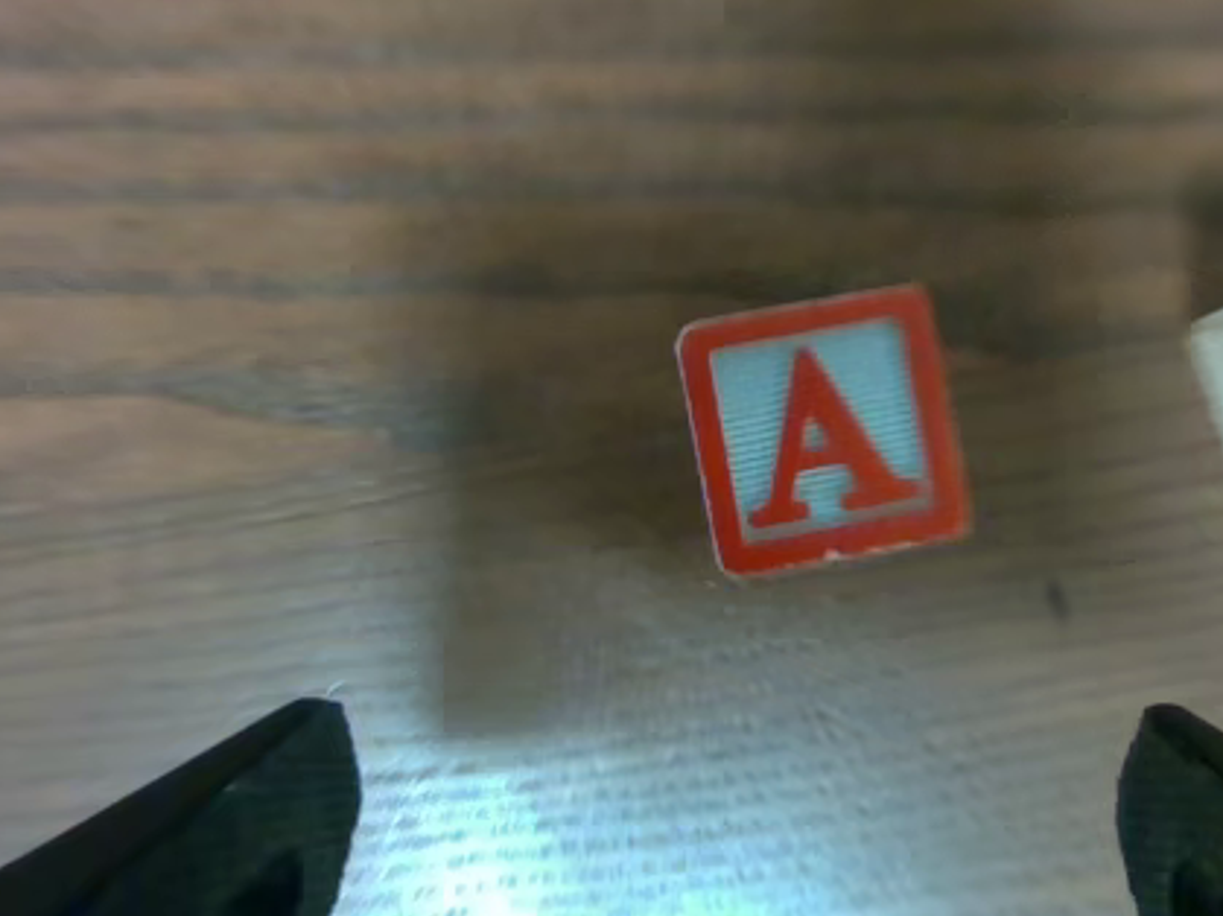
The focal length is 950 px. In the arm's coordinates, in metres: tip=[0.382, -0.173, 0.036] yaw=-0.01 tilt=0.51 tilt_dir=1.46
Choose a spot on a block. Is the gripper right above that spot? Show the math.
Block: at (821, 433)
Spot straight below the gripper: (707, 663)
Gap right in the image ≈ 0.012 m
Gap up in the image ≈ 0.033 m
Image right, in the arm's axes = (cos(yaw), sin(yaw)) = (cos(-0.01), sin(-0.01)) = (1.000, -0.010)
Image up, in the arm's axes = (-sin(yaw), cos(yaw)) = (0.010, 1.000)
Move = gap right × image right + gap up × image up = 0.012 × (1.000, -0.010) + 0.033 × (0.010, 1.000) = (0.012, 0.033) m
New position = tip + move = (0.382, -0.173) + (0.012, 0.033) = (0.394, -0.140) m
Distance to move = √(0.012² + 0.033²) = 0.035 m
Lined up (within 0.02 m)? 0.035 ≥ 0.02, so no
